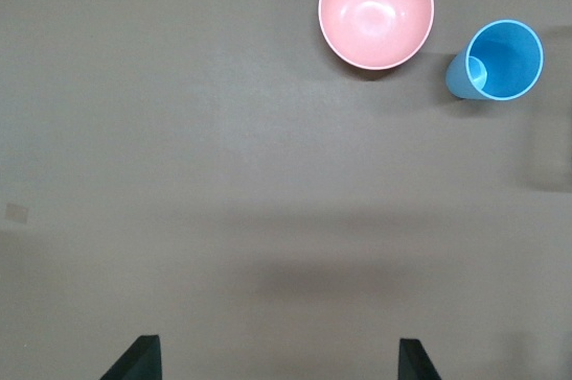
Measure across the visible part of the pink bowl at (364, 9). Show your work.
Physical size ≈ 13.3 cm
Edges: (319, 9), (433, 9)
Size in pixels = 433 - 319 = 114 px
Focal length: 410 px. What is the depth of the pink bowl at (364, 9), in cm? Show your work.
Depth = focal length × physical size / size in pixels = 410 × 13.3 / 114 = 47.8 cm
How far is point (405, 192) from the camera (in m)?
0.549
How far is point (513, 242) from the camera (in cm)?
55.9
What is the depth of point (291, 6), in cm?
51.8
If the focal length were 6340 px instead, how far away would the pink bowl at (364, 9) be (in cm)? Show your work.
Depth = focal length × physical size / size in pixels = 6340 × 13.3 / 114 = 739.7 cm
